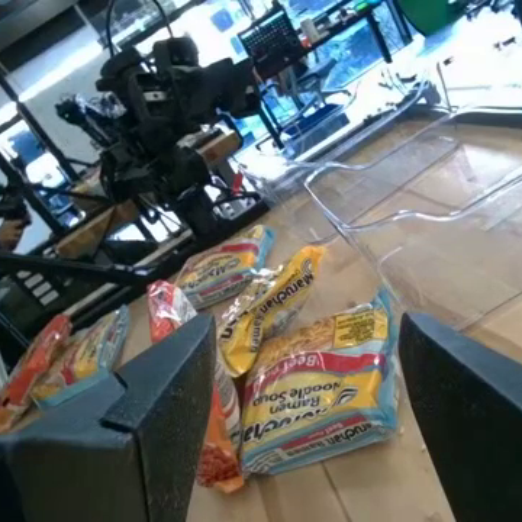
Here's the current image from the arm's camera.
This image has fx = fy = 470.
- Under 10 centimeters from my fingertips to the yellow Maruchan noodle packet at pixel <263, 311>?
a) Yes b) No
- b
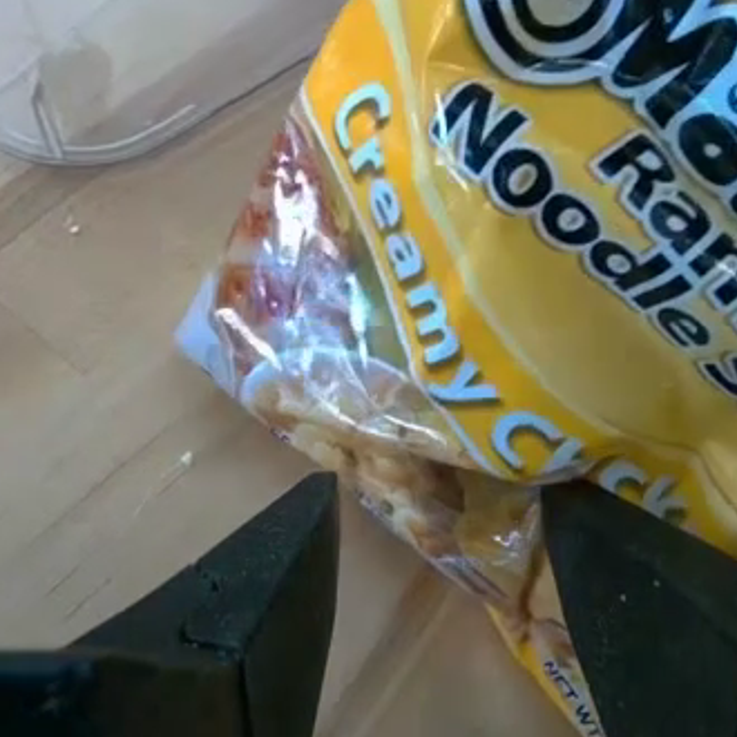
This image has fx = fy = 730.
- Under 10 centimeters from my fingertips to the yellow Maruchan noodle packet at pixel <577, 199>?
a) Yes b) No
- a
